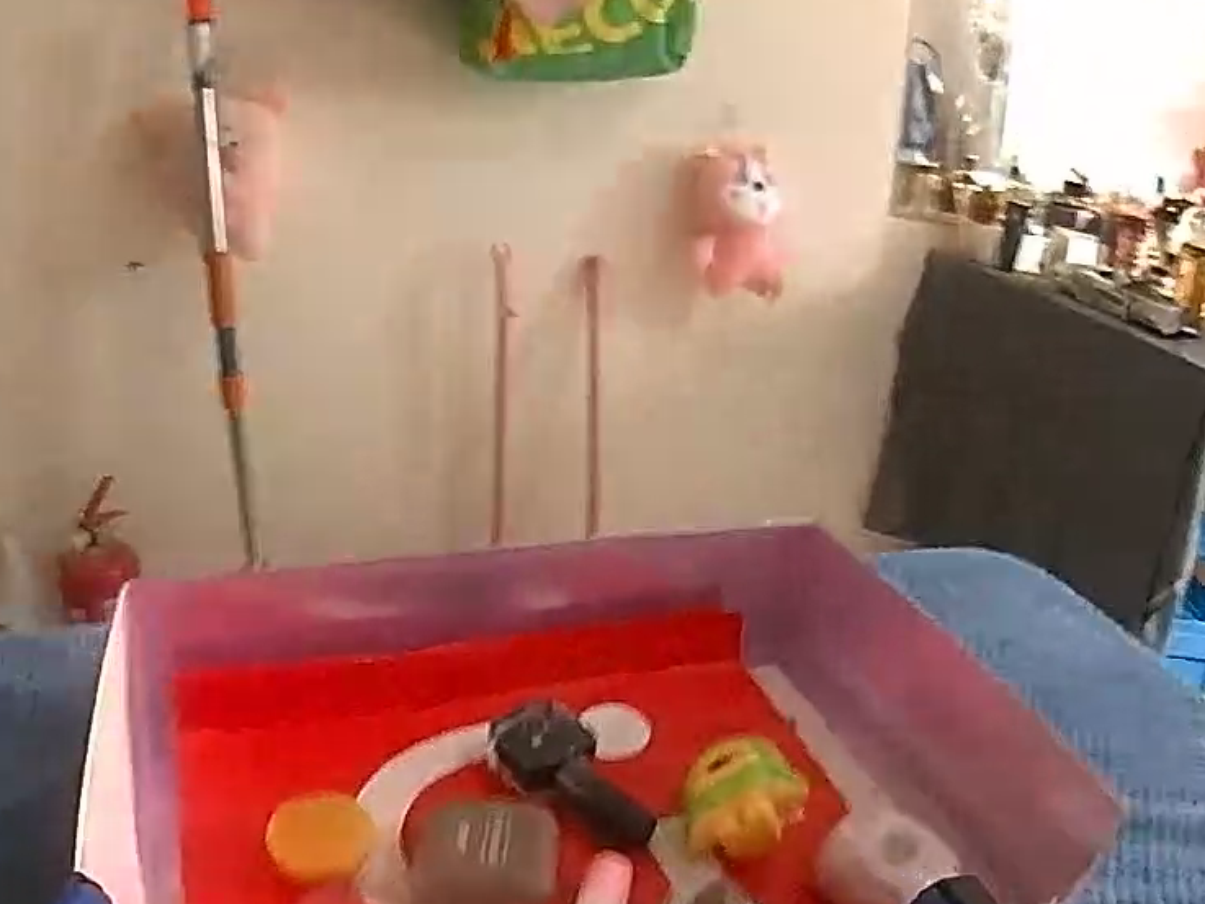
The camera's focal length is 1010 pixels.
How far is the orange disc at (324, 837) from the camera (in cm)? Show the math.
True span ~ 3.9 cm
Endpoints: (265, 847), (377, 830)
Span in the image = sqrt((377 - 265)**2 + (847 - 830)**2) = 113 px
Distance = focal length * true span / span in the image = 1010 * 3.9 / 113 = 34.9 cm
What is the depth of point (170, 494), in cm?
146.5
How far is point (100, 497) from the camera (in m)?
1.39
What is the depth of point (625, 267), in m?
1.47
